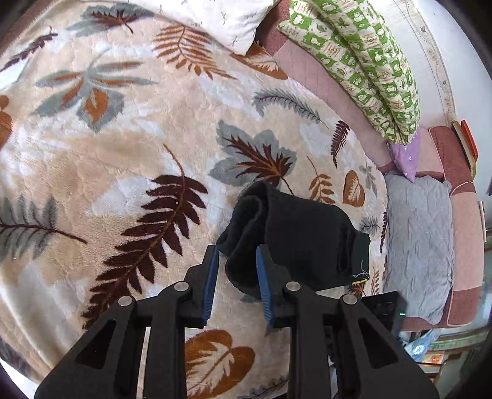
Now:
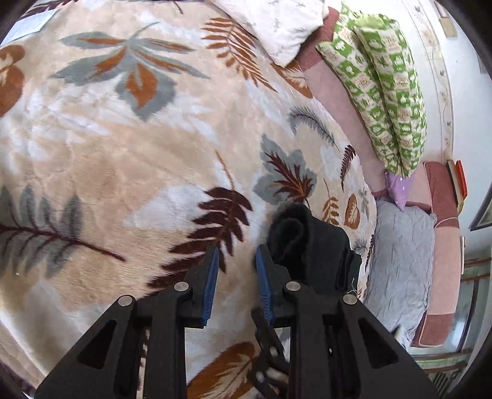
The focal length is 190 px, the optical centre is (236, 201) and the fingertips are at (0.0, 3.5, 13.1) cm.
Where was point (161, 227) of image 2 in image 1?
[114, 213]
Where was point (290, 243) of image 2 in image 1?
[250, 222]
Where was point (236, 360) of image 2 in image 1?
[210, 349]
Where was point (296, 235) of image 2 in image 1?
[256, 212]
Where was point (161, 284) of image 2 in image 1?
[115, 262]
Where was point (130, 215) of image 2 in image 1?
[89, 206]
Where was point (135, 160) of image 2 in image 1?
[90, 163]
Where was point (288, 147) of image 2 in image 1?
[253, 129]
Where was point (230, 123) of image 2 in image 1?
[178, 117]
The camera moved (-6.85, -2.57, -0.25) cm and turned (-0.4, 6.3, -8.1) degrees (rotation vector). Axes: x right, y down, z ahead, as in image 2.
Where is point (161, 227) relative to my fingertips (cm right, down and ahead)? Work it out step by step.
In image 1: (114, 213)
Lens distortion: too large to triangulate
Depth by eye ≈ 13.3 cm
Right of the camera ≈ -5.6 cm
Down from the camera ≈ 1.9 cm
From the fingertips = (right, down, depth) − fingertips = (-5.6, 1.9, 13.3) − (0.0, 3.5, 13.1) = (-5.6, -1.6, 0.2) cm
Would closing now pinch that exact spot? no
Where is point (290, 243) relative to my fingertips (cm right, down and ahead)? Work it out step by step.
In image 1: (250, 222)
Lens distortion: small
With the camera's turn undone = (250, 222) rotated by (0.4, -6.3, 8.1) degrees = (226, 221)
Parallax in x = 226 − 290 = -64 px
Pixels from centre = 226 − 236 = -10 px
Depth = (focal length × move right − pixels from centre × move ahead) / parallax = (190 × (-6.85) − (-10) × (-0.25)) / (-64) = (-1301.5 − 2.5) / (-64) = -1304 / (-64) = 20.4 cm
Right of the camera ≈ 6.1 cm
Down from the camera ≈ 4.8 cm
From the fingertips = (right, down, depth) − fingertips = (6.1, 4.8, 20.4) − (0.0, 3.5, 13.1) = (6.1, 1.3, 7.3) cm
Would closing now pinch that exact spot? no
